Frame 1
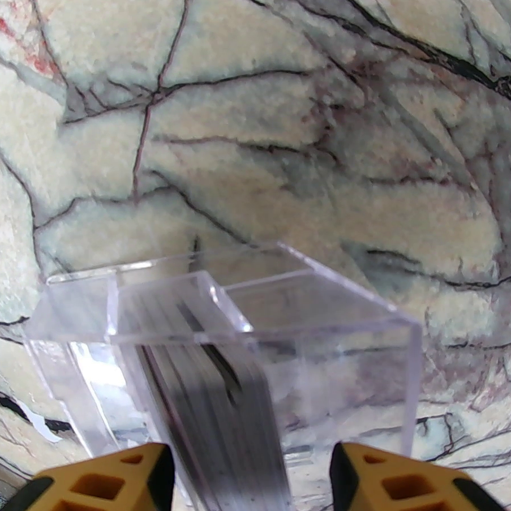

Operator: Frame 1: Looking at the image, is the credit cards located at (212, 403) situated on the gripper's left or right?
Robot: left
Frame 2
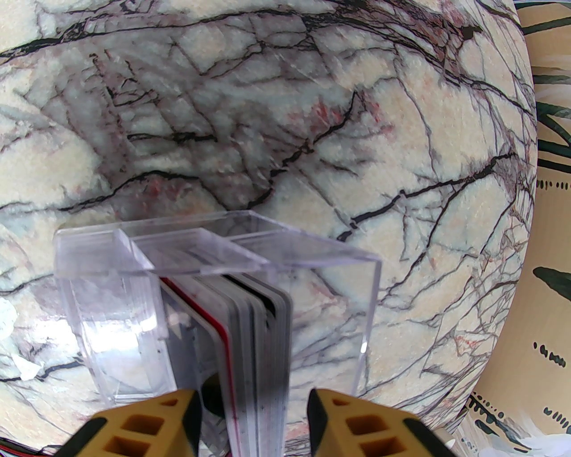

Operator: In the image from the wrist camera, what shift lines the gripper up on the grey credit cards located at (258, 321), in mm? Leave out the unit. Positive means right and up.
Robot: -2, +28
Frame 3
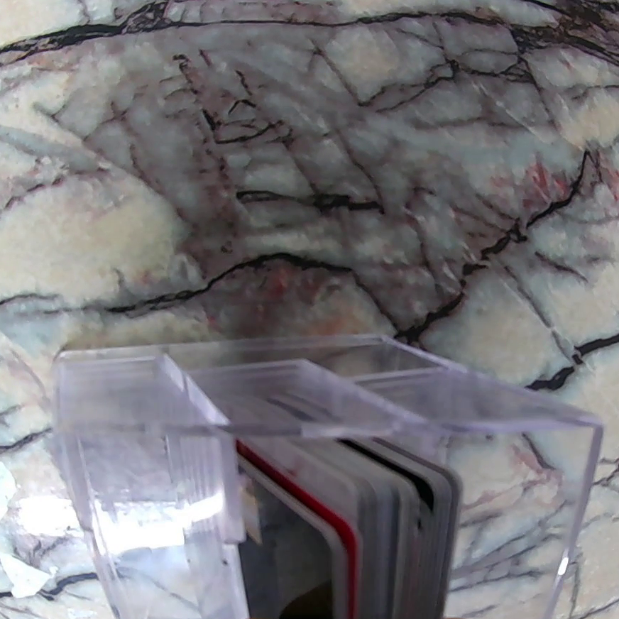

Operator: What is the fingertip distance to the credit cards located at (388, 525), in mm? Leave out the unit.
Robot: 31
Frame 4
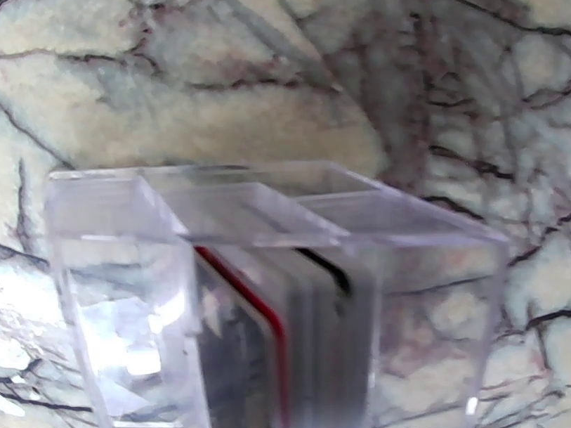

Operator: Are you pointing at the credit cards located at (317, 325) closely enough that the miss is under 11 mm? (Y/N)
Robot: N.
